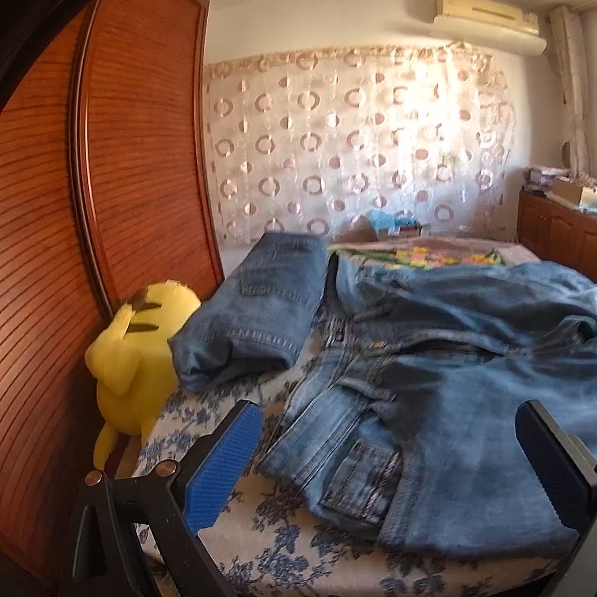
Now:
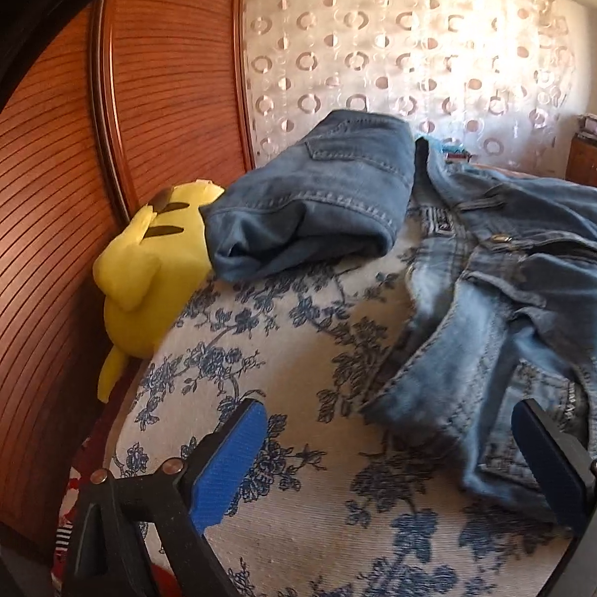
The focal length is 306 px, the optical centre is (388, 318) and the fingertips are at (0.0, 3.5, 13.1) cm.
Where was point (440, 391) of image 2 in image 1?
[294, 458]
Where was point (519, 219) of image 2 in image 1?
[400, 322]
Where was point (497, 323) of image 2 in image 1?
[352, 415]
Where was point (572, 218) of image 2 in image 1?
[446, 314]
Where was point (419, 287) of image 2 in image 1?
[297, 396]
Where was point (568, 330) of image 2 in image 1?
[406, 415]
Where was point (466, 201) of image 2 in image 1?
[360, 312]
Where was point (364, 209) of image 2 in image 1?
[271, 340]
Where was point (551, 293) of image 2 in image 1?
[399, 389]
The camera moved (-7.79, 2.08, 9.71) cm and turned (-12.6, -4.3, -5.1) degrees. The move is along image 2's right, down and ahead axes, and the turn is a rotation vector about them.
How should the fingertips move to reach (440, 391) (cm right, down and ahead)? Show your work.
Match in image 1: (294, 458)
Lens distortion: too large to triangulate
Depth by eye ~ 11.8 cm
Right of the camera = (x - centre x) * depth / focal length = (440 - 388) * 11.8 / 306 = 2.0 cm
Down from the camera = (y - centre y) * depth / focal length = (391 - 318) * 11.8 / 306 = 2.8 cm
Offset = (right, down, depth) - fingertips = (2.0, 2.8, 11.8) - (0.0, 3.5, 13.1) = (2.0, -0.7, -1.3) cm
Would the fingertips close on that exact spot? maybe
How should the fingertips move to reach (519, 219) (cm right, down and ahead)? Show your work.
Match in image 1: (400, 322)
Lens distortion: too large to triangulate
Depth by eye ~ 25.2 cm
Right of the camera ~ 12.1 cm
Down from the camera ~ -9.1 cm
Offset = (right, down, depth) - fingertips = (12.1, -9.1, 25.2) - (0.0, 3.5, 13.1) = (12.1, -12.6, 12.1) cm
Would the fingertips close on that exact spot? no
